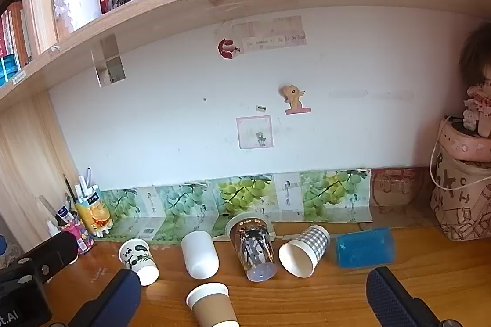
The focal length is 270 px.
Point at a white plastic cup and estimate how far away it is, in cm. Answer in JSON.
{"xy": [200, 256], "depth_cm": 49.1}
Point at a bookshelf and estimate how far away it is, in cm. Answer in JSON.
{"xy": [42, 159], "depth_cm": 56.0}
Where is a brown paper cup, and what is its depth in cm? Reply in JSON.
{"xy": [210, 304], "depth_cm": 37.9}
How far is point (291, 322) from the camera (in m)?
0.39
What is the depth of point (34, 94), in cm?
50.3
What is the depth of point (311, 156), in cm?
56.2
